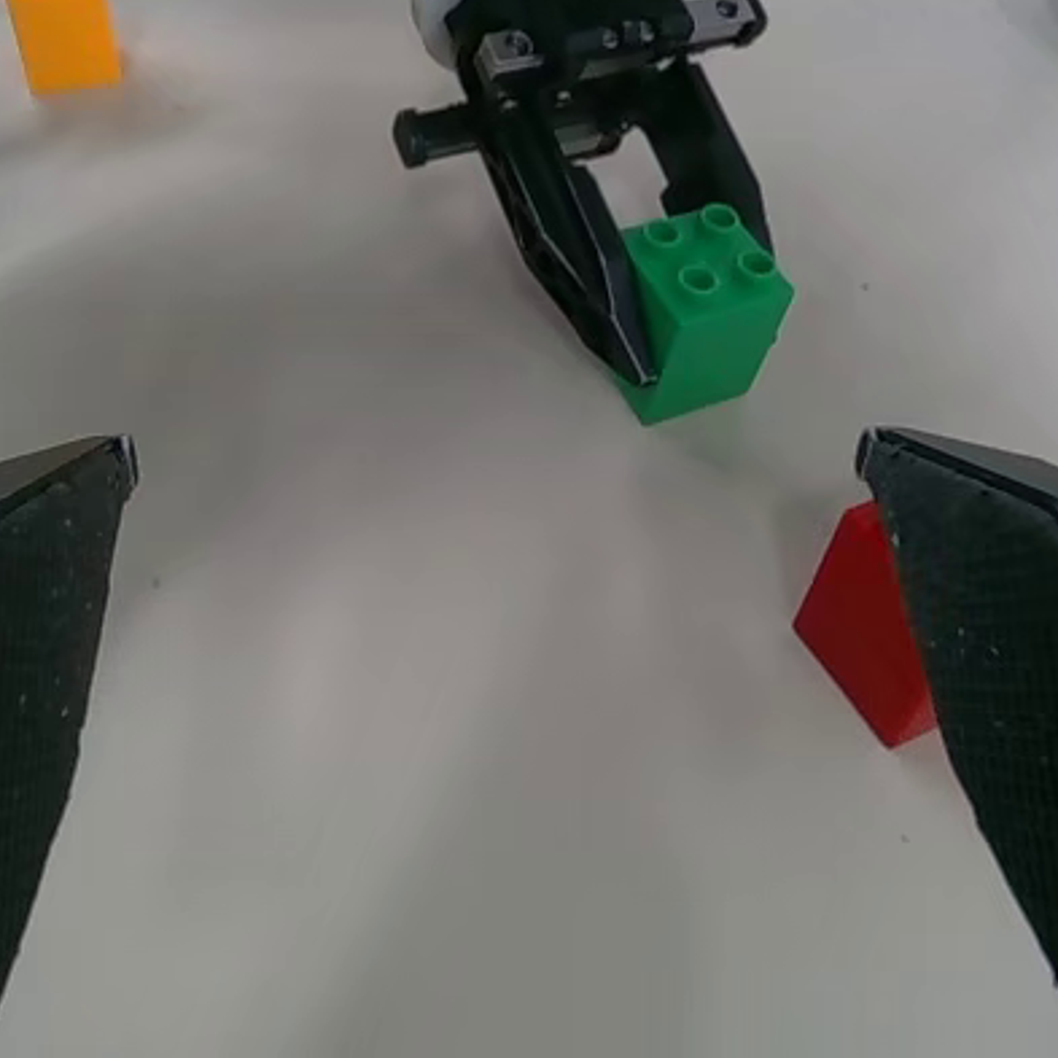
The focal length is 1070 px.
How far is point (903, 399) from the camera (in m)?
0.266
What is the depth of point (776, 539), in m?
0.234
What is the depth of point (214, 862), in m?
0.181
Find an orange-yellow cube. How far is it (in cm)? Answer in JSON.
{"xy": [57, 9], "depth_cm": 33.9}
